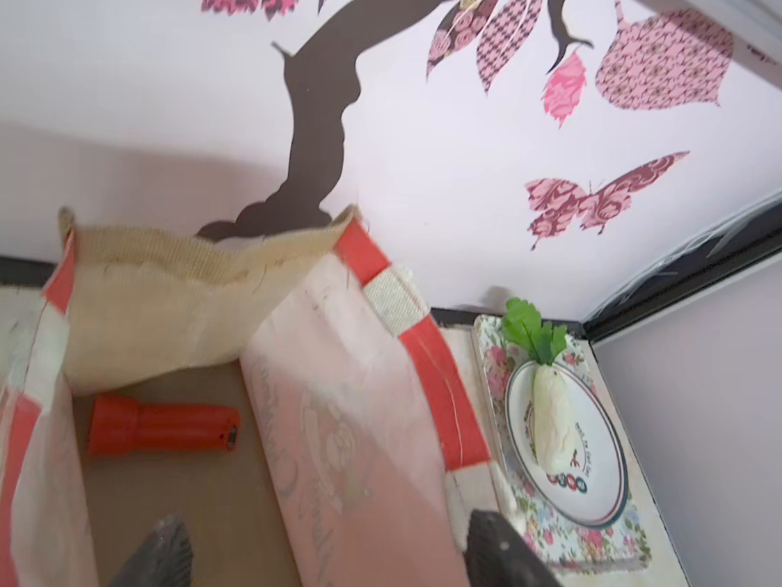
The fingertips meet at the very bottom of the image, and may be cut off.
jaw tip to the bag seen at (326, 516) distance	11.8 in
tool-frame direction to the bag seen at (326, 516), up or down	down
